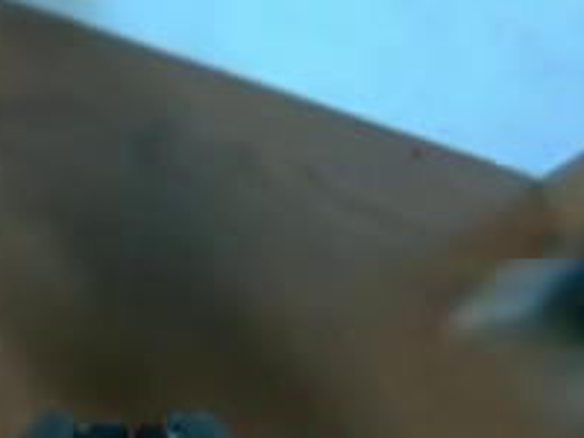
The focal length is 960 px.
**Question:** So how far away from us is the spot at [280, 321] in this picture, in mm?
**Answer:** 605 mm

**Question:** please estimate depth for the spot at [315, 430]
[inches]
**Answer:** 22.8 in

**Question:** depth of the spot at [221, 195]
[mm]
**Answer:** 627 mm

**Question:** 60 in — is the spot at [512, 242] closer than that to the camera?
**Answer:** yes

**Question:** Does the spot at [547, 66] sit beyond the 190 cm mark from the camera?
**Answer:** no

